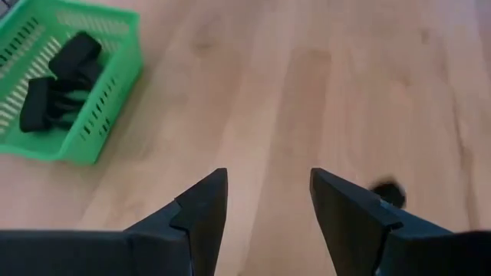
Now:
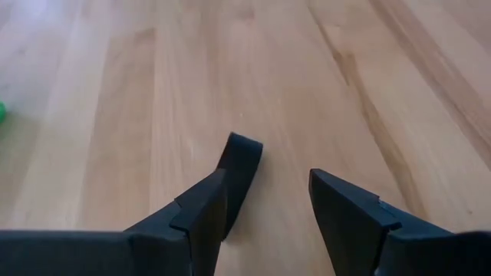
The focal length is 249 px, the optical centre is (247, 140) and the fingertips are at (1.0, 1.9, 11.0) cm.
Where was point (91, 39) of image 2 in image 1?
[276, 40]
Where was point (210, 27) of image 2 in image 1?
[374, 77]
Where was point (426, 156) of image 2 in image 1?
out of view
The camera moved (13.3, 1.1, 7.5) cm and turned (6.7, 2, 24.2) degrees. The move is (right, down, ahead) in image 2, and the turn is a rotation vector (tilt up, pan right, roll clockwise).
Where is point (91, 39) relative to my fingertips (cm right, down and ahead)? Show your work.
Match in image 1: (276, 40)
Lens distortion: small
With the camera's turn undone = (276, 40) rotated by (-6.7, -2, -24.2) degrees = (231, 71)
Disparity in x = 231 - 91 = 140 px
Pixels from centre = 231 - 247 = -16 px
Depth = (focal length * move right - pixels from centre * move ahead) / disparity = (249 * 13.3 - (-16) * 7.5) / 140 = (3311.7 - (-120)) / 140 = 3431.7 / 140 = 24.5 cm
Right of the camera ≈ -15.5 cm
Down from the camera ≈ -10.1 cm
From the fingertips = (right, down, depth) - fingertips = (-15.5, -10.1, 24.5) - (1.0, 1.9, 11.0) = (-16.5, -12.0, 13.5) cm
Between the fingers? no
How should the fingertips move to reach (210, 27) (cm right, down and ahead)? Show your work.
Match in image 1: (374, 77)
Lens distortion: small
With the camera's turn undone = (374, 77) rotated by (-6.7, -2, -24.2) degrees = (330, 65)
Disparity in x = 330 - 210 = 120 px
Pixels from centre = 330 - 247 = 83 px
Depth = (focal length * move right - pixels from centre * move ahead) / disparity = (249 * 13.3 - 83 * 7.5) / 120 = (3311.7 - 622.5) / 120 = 2689.2 / 120 = 22.4 cm
Right of the camera = (x - centre x) * depth / focal length = (210 - 247) * 22.4 / 249 = -3.3 cm
Down from the camera = (y - centre y) * depth / focal length = (27 - 140) * 22.4 / 249 = -10.2 cm
From the fingertips = (right, down, depth) - fingertips = (-3.3, -10.2, 22.4) - (1.0, 1.9, 11.0) = (-4.3, -12.1, 11.4) cm
Between the fingers? no
